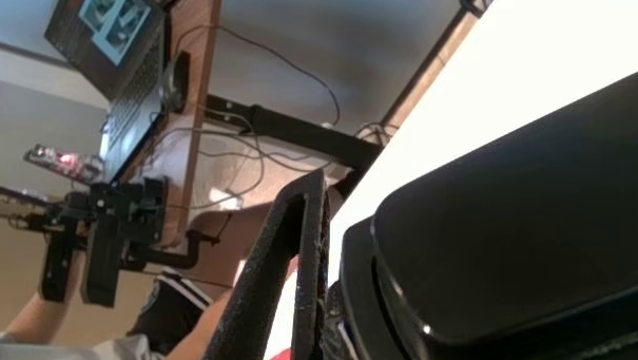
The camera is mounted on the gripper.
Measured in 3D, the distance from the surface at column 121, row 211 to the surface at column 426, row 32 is 1.11 metres.
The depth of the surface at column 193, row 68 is 1.18 metres.
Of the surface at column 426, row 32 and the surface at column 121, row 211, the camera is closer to the surface at column 121, row 211.
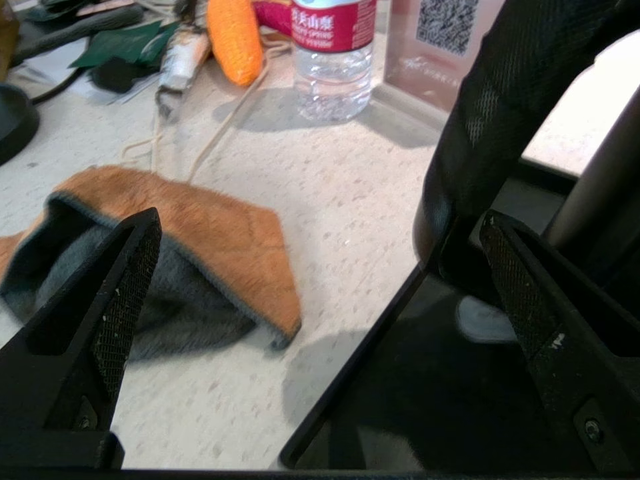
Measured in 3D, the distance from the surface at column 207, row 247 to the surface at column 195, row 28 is 0.31 metres.
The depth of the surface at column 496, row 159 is 0.12 metres.
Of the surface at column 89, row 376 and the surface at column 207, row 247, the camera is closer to the surface at column 89, row 376.
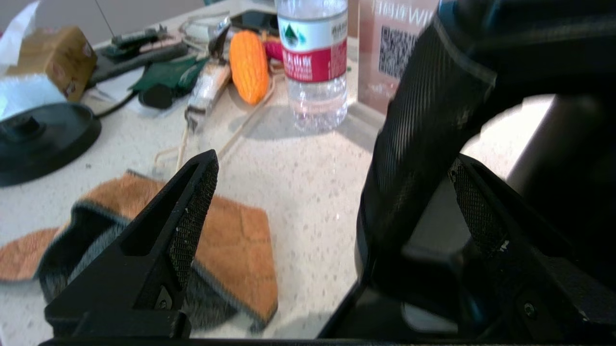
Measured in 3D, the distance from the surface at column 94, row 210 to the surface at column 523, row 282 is 0.23 metres.
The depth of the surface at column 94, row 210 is 0.20 metres.
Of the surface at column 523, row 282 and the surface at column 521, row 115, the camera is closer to the surface at column 523, row 282.
